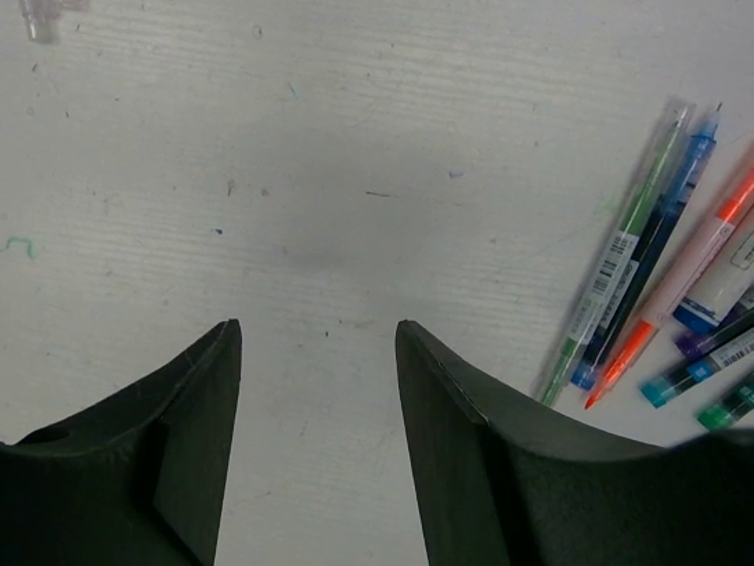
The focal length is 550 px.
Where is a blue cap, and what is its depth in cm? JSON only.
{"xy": [657, 392], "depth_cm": 22.5}
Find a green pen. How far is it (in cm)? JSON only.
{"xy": [673, 133], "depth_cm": 20.8}
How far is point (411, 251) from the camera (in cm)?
23.1
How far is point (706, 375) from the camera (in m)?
0.218
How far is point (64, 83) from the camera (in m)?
0.235
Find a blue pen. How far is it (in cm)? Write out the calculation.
Location: (668, 209)
Opposite edges: (580, 386), (720, 107)
Size in the image = √((720 − 580)² + (386 − 107)²) = 312 px
Actual size ≈ 12.2 cm
Depth = focal length × actual size / size in the image = 550 × 12.2 / 312 = 21.5 cm
